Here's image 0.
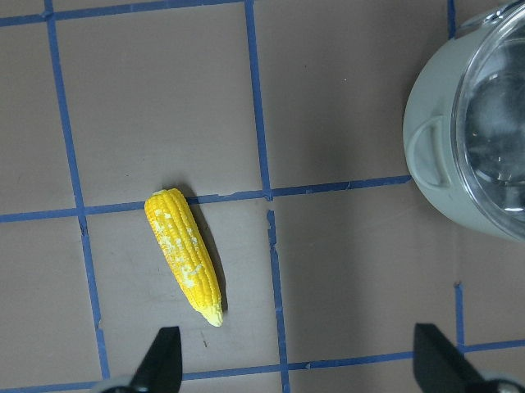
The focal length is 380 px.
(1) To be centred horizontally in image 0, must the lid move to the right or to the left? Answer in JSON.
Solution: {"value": "left"}
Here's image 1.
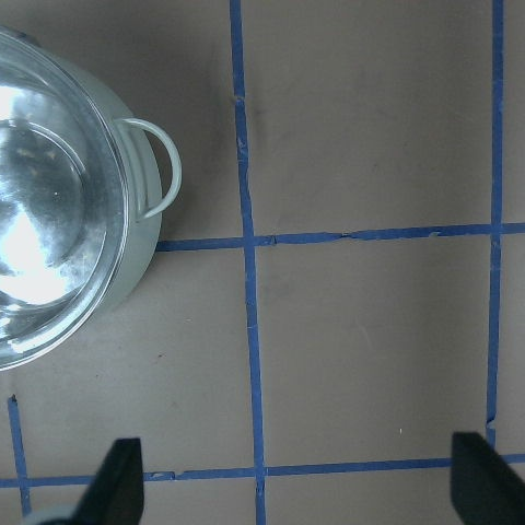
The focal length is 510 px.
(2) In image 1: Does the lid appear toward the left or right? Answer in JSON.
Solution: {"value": "left"}
